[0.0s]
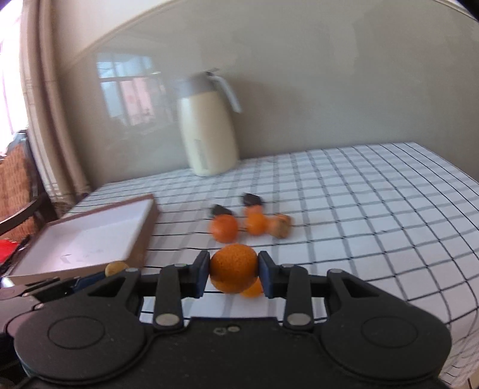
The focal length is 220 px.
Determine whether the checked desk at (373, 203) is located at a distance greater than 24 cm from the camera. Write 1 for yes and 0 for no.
1
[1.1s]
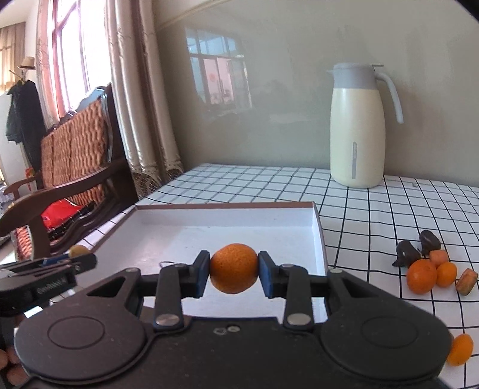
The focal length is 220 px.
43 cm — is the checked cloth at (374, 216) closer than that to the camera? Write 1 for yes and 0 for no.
1
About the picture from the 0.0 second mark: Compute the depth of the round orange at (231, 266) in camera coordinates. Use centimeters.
12.5 cm
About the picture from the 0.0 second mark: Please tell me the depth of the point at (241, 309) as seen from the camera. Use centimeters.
21.4 cm
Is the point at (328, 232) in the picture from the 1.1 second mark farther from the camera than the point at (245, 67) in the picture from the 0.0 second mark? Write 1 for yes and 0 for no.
0
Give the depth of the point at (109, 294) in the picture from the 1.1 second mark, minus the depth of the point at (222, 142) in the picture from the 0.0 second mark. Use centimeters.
-47.6 cm
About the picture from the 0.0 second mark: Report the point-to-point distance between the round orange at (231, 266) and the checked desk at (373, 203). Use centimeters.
30.6 cm
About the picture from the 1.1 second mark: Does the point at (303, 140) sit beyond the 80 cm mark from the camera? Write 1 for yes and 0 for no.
0
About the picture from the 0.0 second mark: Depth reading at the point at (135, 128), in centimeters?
67.5 cm
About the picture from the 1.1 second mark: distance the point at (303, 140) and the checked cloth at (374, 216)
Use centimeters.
30.5 cm
